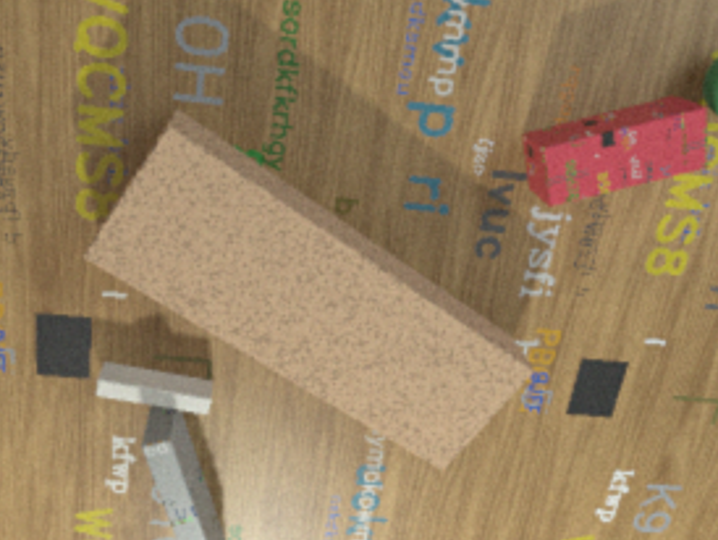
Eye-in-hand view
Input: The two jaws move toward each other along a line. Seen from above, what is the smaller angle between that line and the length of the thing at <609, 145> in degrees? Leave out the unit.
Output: 15
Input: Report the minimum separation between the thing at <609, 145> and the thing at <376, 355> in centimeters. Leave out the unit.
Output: 8.0
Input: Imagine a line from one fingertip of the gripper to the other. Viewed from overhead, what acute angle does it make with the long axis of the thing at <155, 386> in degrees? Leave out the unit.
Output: 13
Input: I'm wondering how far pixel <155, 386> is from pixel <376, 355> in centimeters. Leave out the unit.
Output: 13.8
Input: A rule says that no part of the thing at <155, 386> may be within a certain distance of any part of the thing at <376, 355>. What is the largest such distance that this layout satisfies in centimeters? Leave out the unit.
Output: 4.8
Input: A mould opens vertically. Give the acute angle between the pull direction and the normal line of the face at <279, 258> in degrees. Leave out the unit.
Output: 0
